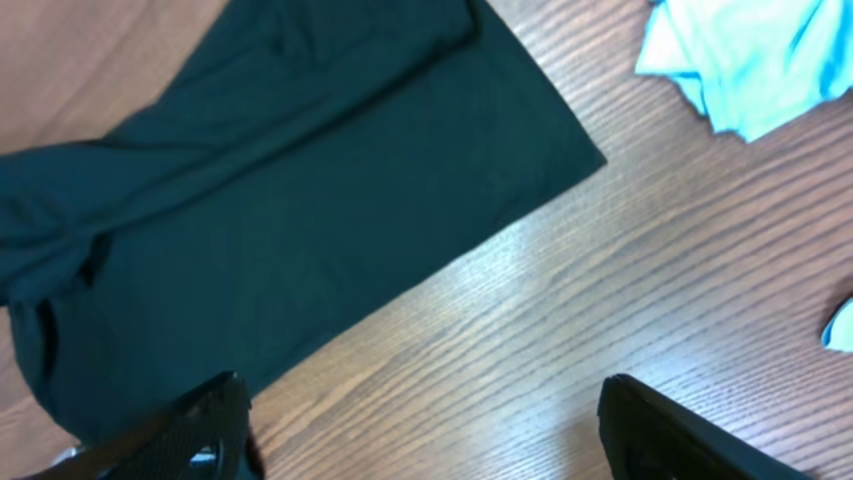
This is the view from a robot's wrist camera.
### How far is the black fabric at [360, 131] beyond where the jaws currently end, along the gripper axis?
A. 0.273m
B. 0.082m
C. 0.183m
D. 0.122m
A

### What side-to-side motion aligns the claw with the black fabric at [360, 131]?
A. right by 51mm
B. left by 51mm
B

